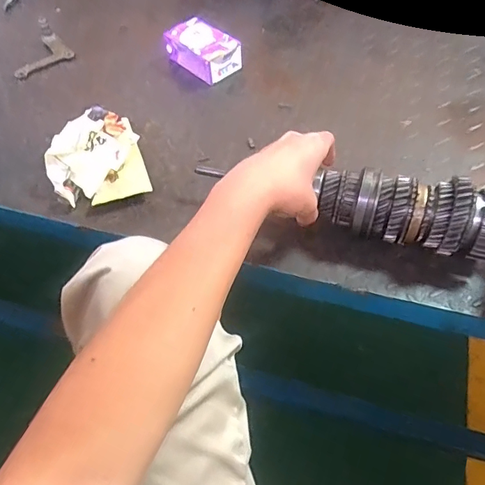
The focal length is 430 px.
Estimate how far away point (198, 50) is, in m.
0.620
